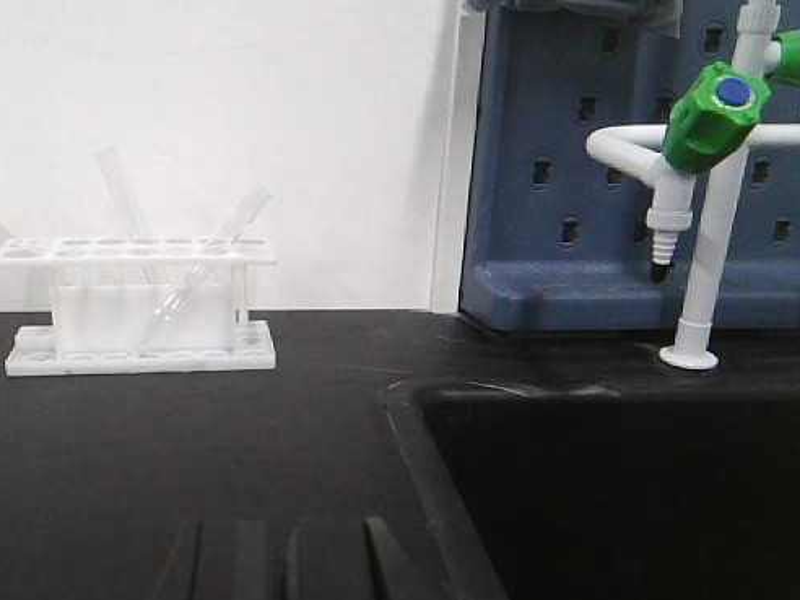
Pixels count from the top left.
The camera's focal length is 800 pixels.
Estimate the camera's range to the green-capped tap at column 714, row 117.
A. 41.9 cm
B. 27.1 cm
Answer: A.
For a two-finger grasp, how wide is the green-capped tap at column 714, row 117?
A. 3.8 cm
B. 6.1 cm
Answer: A.
